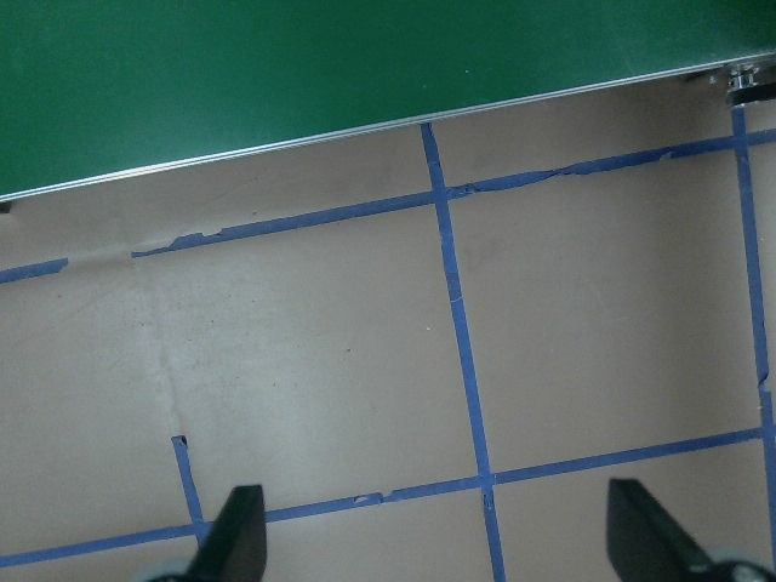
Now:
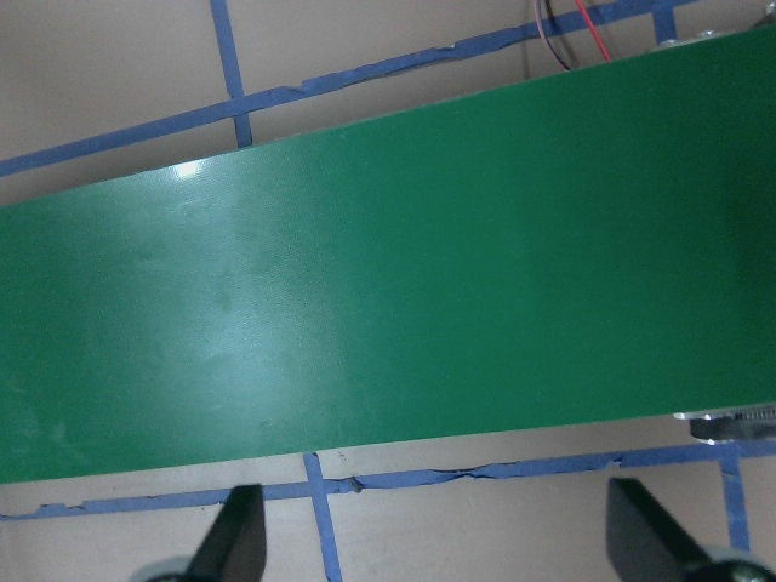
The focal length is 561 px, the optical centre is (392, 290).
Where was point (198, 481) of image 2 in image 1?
[334, 199]
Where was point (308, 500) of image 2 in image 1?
[432, 206]
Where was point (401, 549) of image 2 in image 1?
[507, 240]
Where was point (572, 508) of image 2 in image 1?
[636, 193]
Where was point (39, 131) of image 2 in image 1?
out of view
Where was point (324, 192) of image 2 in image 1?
out of view
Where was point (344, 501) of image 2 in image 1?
[462, 204]
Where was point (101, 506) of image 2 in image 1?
[240, 231]
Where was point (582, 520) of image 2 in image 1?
[642, 202]
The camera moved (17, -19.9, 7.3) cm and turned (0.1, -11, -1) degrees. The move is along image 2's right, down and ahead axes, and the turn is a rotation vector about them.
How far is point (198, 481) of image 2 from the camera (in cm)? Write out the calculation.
Same point in image 1: (334, 199)
Lens distortion: small
Corrected for the turn = (334, 199) rotated by (-0.1, 11, 1) degrees = (444, 200)
Parallax in y = 200 - 481 = -281 px
Pixels from centre = 200 - 290 = -90 px
Depth = (focal length * move down - pixels from centre * move ahead) / parallax = (561 * (-19.9) - (-90) * 7.3) / (-281) = (-11163.9 - (-657)) / (-281) = -10506.9 / (-281) = 37.4 cm
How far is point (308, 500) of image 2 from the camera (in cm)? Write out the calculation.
Same point in image 1: (432, 206)
Lens distortion: small
Corrected for the turn = (432, 206) rotated by (-0.1, 11, 1) degrees = (545, 206)
Parallax in y = 206 - 500 = -294 px
Pixels from centre = 206 - 290 = -84 px
Depth = (focal length * move down - pixels from centre * move ahead) / parallax = (561 * (-19.9) - (-84) * 7.3) / (-294) = (-11163.9 - (-613.2)) / (-294) = -10550.7 / (-294) = 35.9 cm
